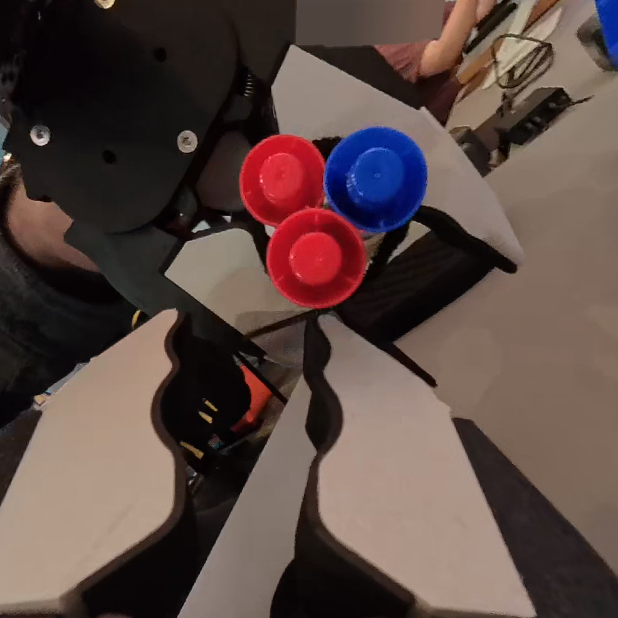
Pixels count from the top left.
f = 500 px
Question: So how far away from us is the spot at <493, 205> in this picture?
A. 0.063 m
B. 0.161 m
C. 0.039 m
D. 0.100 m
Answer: B

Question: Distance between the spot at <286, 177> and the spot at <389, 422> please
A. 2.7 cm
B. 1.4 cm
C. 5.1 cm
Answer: C

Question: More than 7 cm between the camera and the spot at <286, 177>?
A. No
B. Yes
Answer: B

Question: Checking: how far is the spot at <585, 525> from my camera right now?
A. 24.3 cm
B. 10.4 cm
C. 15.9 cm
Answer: C

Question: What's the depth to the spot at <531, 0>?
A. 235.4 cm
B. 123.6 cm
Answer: B

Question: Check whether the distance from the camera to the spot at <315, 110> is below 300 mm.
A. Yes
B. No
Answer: A

